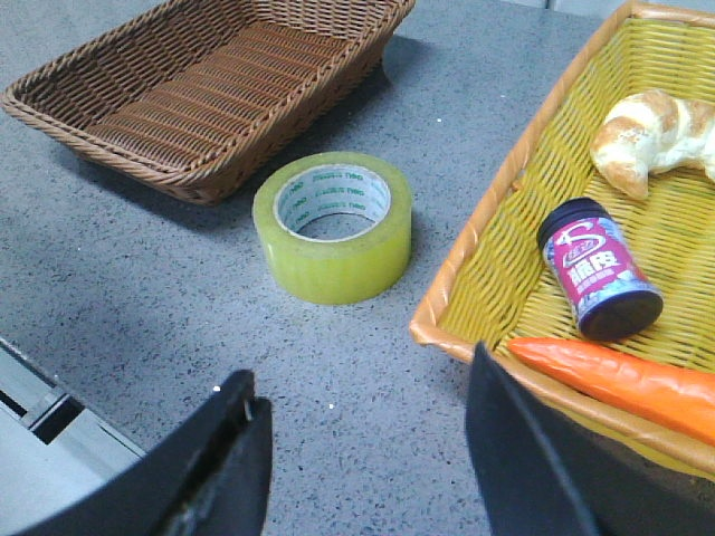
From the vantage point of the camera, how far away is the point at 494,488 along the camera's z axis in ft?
0.319

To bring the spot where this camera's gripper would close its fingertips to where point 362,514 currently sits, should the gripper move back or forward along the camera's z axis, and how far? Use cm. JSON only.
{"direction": "forward", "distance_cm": 17.0}

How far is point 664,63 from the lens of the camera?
474 mm

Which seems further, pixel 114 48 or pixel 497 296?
pixel 114 48

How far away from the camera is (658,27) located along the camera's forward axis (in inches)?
18.30

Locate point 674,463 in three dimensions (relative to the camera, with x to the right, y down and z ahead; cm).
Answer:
(15.1, 9.9, 26.2)

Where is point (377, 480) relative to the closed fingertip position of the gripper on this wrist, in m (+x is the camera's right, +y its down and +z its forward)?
(0.009, 0.090, 0.181)

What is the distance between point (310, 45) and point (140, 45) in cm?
17.6

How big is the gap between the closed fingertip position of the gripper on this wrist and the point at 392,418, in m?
0.215

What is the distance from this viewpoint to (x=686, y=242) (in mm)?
387

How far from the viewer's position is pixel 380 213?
1.376ft

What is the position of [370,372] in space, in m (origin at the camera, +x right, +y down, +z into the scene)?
(0.010, 0.073, 0.343)

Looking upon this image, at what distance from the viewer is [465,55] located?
0.596 m

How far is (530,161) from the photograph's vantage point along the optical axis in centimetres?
38.8

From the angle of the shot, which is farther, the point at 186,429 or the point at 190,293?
the point at 190,293

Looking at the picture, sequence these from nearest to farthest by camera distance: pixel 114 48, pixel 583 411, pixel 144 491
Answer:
pixel 144 491 < pixel 583 411 < pixel 114 48

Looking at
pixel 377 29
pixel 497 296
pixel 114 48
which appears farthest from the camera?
pixel 114 48

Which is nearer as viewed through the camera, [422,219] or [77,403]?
[77,403]

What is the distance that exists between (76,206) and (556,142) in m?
0.393

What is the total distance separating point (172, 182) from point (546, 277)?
0.265 m

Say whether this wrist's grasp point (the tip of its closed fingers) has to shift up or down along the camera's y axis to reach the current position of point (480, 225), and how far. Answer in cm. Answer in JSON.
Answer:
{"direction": "up", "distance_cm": 5.0}

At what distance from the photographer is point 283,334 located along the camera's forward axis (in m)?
0.367

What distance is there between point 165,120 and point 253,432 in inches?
19.07

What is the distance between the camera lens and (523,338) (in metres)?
0.321

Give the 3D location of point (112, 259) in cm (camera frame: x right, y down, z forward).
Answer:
(-18.6, 0.3, 42.5)

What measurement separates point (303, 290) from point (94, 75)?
328mm

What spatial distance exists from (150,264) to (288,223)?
11.0cm
